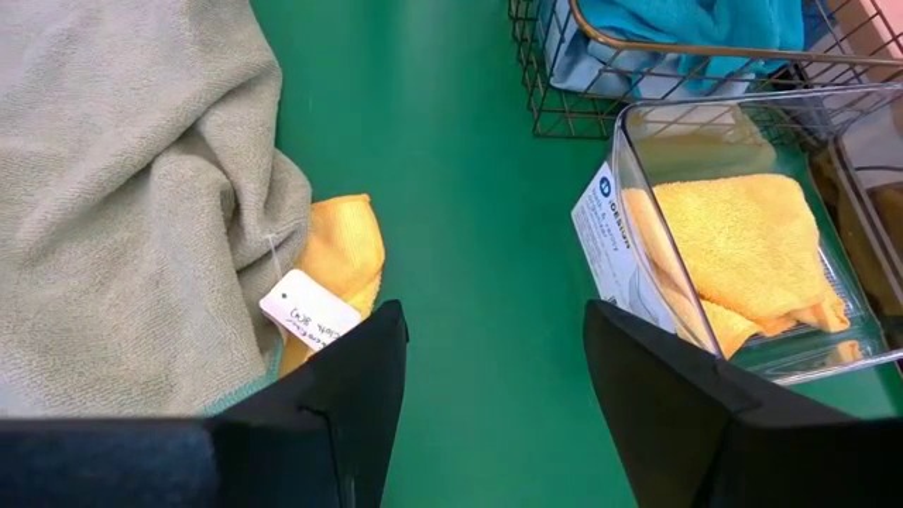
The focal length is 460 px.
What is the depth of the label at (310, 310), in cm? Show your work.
Physical size: about 2.8 cm
Edges: (294, 333), (326, 289)
Size in the image = sqrt((326 - 294)^2 + (333 - 289)^2) = 54 px
Distance = focal length * physical size / size in the image = 460 * 2.8 / 54 = 23.9 cm
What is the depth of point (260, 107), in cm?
28.3
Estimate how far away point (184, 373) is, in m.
0.23
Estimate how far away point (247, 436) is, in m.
0.04
